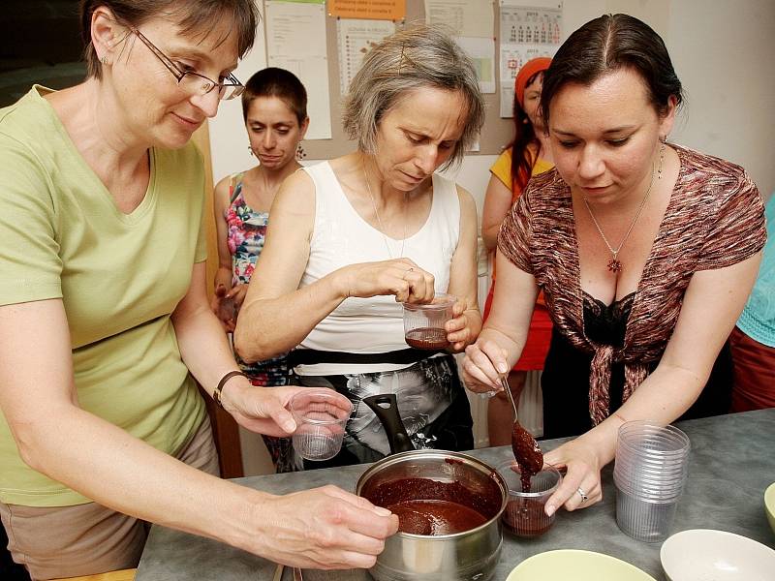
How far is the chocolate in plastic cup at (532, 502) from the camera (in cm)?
100.1
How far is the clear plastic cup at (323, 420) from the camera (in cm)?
118.8
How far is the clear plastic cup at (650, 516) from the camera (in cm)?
103.2
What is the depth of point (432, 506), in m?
1.012
